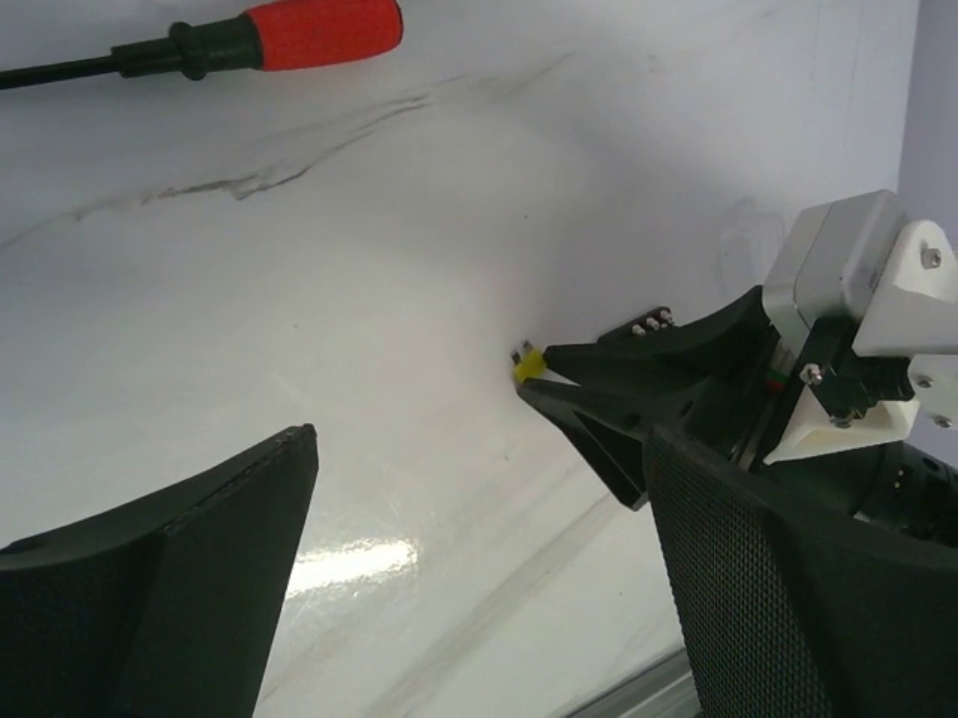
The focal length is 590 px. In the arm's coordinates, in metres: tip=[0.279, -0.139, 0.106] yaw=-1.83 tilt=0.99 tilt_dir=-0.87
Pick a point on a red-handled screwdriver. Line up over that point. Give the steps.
Red-handled screwdriver: pixel (288, 33)
Where the gripper would land: (295, 385)
Error right in the picture ≈ -0.005 m
Error up in the picture ≈ 0.121 m
Picture right, in the arm's axes = (cos(yaw), sin(yaw)) = (cos(-1.83), sin(-1.83)) = (-0.256, -0.967)
Picture up, in the arm's axes = (-sin(yaw), cos(yaw)) = (0.967, -0.256)
Move = error right · picture right + error up · picture up = -0.005 · (-0.256, -0.967) + 0.121 · (0.967, -0.256) = (0.118, -0.026) m
Target = tip + move = (0.279, -0.139) + (0.118, -0.026) = (0.397, -0.165) m
Length of the move = √(0.118² + (-0.026)²) = 0.121 m
Already lined up (within 0.02 m)? 0.121 ≥ 0.02, so no
